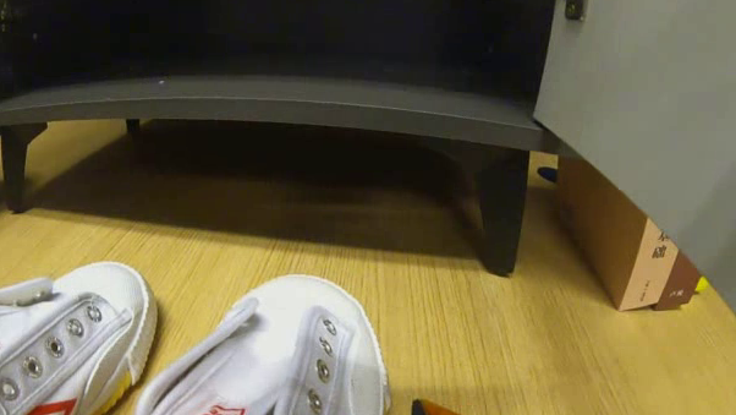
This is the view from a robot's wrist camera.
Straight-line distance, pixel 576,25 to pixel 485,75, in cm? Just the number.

22.1

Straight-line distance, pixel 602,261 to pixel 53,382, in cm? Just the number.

39.4

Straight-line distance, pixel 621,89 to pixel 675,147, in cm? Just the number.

4.7

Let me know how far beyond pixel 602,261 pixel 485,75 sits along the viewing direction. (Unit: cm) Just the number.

8.9

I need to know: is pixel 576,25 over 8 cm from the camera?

Yes.

